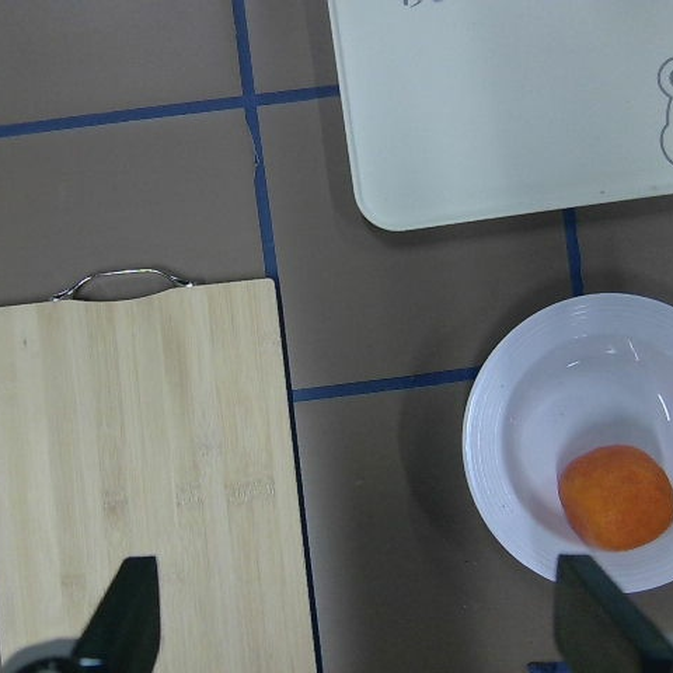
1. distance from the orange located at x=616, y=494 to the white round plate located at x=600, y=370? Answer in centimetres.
~10.1 centimetres
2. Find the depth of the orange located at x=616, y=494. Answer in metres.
Its depth is about 0.448 metres.
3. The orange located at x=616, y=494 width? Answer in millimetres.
Around 73 millimetres across.
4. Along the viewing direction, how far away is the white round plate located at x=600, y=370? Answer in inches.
Estimated at 19.8 inches.
